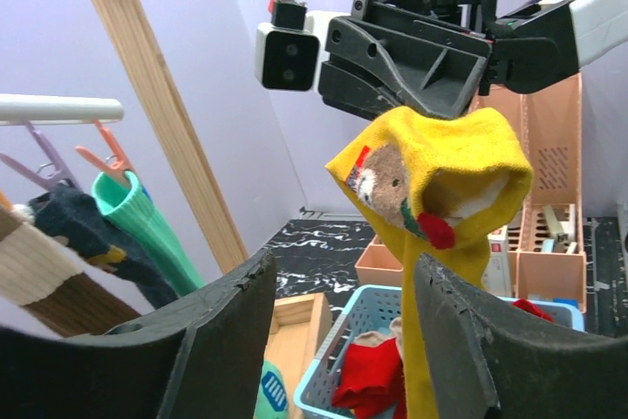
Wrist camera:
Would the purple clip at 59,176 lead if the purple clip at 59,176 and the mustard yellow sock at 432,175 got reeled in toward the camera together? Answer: No.
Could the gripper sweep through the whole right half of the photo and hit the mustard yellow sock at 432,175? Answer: Yes.
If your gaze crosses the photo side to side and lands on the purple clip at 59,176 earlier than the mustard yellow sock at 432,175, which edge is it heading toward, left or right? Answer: Right.
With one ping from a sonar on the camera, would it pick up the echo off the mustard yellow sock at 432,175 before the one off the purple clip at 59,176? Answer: Yes.
